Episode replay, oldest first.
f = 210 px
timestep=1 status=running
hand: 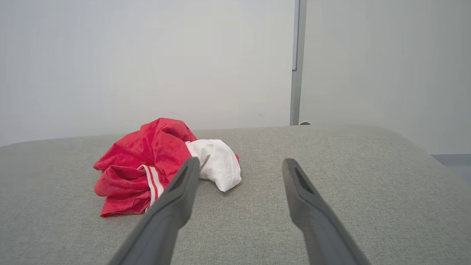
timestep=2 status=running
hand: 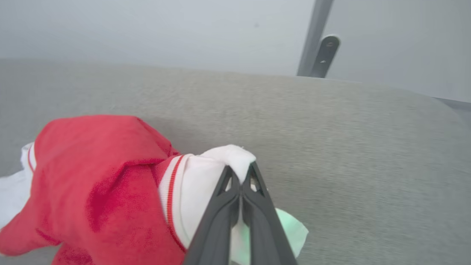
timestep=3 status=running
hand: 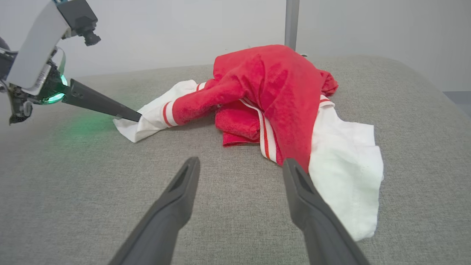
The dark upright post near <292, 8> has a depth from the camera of 55 cm.
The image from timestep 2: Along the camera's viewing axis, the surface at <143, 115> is 28 cm out.
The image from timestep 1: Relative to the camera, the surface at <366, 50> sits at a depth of 63 cm.
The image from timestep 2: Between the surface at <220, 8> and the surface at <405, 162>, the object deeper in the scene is the surface at <220, 8>.
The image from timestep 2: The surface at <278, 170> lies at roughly 25 cm from the camera.
